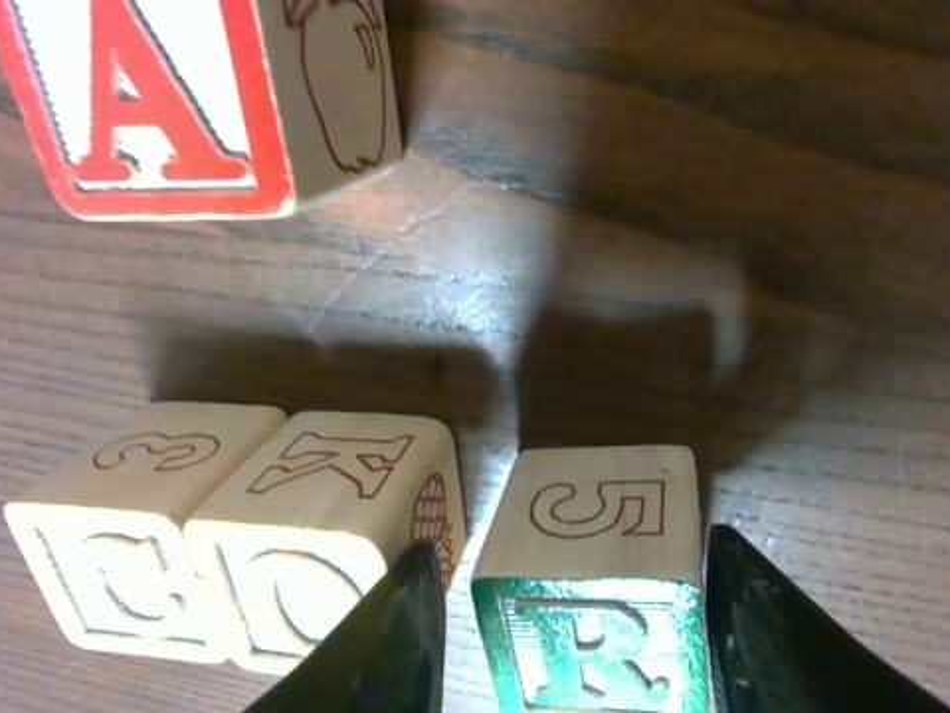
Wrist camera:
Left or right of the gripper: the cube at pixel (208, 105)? Left.
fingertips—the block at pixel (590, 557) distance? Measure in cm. ~1.4 centimeters.
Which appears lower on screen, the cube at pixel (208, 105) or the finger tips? The finger tips.
